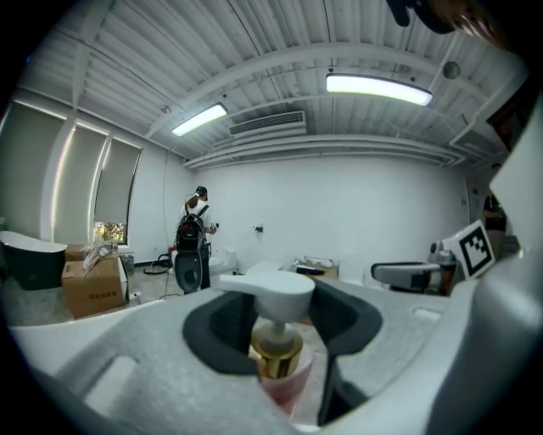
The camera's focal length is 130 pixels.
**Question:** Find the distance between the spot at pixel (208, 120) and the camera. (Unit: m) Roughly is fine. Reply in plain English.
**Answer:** It's roughly 1.4 m from the lens.

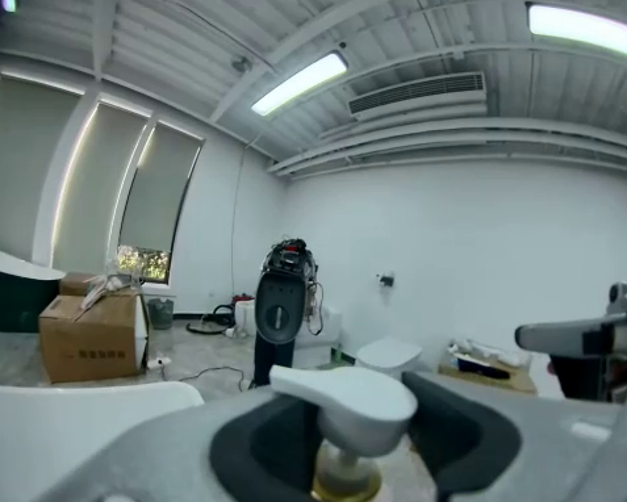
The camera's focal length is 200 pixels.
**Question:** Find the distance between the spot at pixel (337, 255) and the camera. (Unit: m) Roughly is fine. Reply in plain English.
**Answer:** It's roughly 2.5 m from the lens.

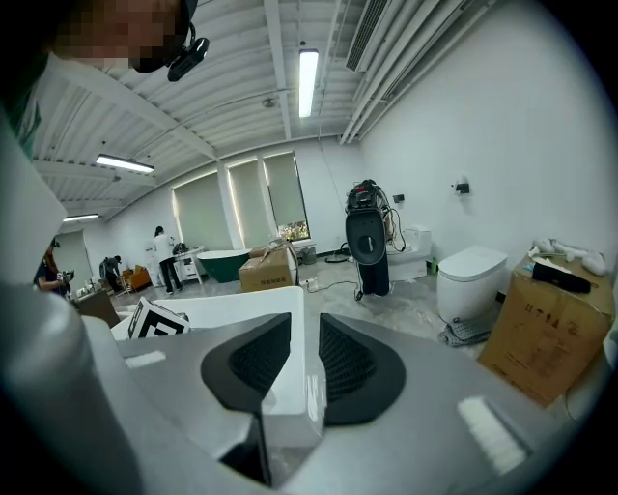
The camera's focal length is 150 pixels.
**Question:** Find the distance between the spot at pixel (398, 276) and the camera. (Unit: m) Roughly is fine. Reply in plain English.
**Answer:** It's roughly 1.6 m from the lens.

